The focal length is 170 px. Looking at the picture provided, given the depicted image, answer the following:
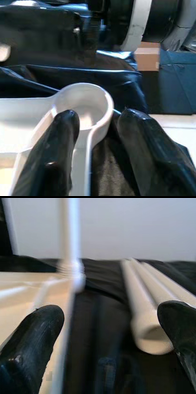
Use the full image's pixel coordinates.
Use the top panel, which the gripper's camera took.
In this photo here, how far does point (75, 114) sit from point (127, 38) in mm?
58

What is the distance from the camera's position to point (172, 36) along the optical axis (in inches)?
4.31

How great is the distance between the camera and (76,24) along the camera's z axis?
10.2cm

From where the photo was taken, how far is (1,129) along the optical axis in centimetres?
15.1

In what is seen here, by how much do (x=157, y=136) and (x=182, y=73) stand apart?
3.114 ft

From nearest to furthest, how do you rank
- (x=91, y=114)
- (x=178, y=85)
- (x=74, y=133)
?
(x=74, y=133)
(x=91, y=114)
(x=178, y=85)

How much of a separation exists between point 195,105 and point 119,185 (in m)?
0.895

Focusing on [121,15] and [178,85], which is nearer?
[121,15]

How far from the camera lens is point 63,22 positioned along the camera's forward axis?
0.334 ft

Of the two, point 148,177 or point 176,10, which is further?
point 176,10

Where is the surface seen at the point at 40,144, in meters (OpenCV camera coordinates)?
(-0.023, 0.019, 0.067)

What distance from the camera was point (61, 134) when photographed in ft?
0.229

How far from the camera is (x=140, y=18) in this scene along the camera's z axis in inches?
3.83

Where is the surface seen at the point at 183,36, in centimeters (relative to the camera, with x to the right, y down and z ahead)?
(5.2, -3.7, 10.7)

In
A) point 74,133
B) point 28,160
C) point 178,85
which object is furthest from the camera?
point 178,85

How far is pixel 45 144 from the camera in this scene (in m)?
0.064

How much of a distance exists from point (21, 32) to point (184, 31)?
102mm

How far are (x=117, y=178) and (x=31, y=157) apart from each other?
0.066 metres

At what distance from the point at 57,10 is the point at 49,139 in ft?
0.251

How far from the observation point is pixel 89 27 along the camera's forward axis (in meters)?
0.104

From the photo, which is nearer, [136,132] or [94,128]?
[136,132]

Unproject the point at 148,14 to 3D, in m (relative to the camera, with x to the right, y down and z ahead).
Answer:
(0.028, -0.047, 0.096)

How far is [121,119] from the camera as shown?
3.86 inches
